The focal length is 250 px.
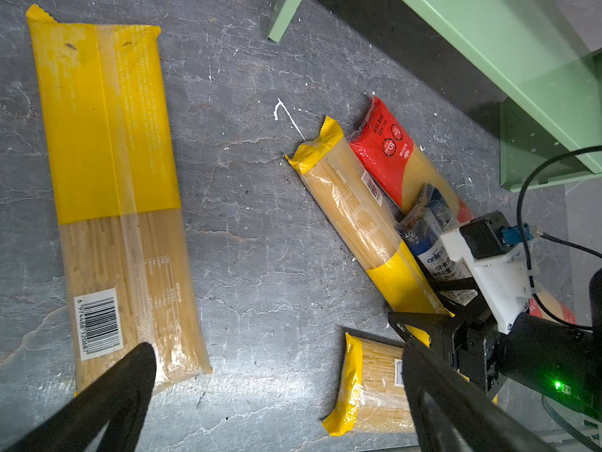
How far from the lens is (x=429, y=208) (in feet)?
1.069

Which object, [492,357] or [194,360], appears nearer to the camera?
[194,360]

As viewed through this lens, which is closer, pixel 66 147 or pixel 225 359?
pixel 66 147

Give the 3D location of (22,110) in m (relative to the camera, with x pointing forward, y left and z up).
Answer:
(0.167, 0.208, 0.080)

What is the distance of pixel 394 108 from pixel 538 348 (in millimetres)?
301

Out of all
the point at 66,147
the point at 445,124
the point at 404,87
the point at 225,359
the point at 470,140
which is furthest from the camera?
the point at 470,140

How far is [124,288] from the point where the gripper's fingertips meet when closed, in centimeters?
13.6

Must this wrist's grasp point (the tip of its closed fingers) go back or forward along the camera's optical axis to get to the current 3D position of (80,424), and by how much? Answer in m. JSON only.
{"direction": "back", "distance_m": 0.037}

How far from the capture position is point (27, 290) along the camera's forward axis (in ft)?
0.534

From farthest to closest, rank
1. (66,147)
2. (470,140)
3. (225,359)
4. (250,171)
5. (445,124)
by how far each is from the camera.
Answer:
(470,140), (445,124), (250,171), (225,359), (66,147)

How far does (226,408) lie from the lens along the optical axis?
0.224 meters

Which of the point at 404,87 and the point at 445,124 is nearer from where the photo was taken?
the point at 404,87

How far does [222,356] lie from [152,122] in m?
0.195

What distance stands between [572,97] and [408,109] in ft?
0.669

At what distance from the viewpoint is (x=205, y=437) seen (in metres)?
0.214

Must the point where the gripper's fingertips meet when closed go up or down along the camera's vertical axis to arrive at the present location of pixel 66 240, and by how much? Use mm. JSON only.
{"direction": "up", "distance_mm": 37}

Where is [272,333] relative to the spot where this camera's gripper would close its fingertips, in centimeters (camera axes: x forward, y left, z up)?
(15.5, 2.0, -5.1)

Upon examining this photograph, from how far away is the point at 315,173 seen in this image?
0.264 meters

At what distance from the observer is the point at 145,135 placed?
183 millimetres

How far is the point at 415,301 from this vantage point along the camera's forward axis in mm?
308

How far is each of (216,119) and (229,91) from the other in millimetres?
33

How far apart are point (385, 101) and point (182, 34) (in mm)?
275

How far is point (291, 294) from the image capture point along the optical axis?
266 mm

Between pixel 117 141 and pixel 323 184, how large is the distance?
186 millimetres

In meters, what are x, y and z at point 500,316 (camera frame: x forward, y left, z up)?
(0.238, -0.172, -0.073)

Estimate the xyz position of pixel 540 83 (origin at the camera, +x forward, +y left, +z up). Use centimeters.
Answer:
(31.8, -28.3, 16.0)

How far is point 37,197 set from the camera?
16.8 centimetres
